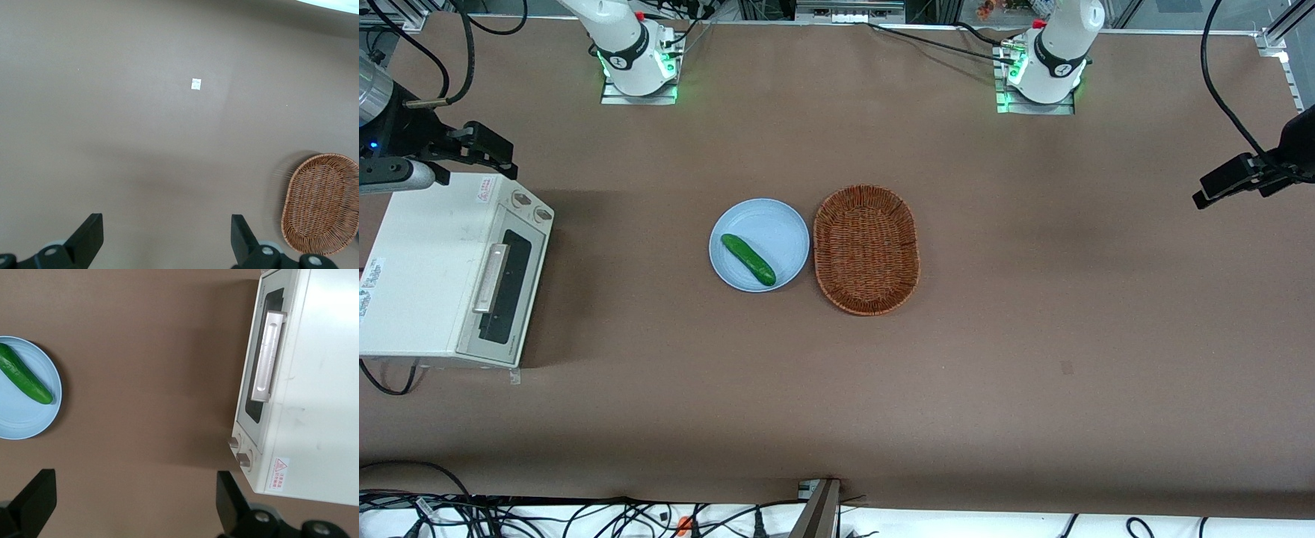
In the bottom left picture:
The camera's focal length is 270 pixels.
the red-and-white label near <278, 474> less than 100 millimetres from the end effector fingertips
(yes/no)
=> No.
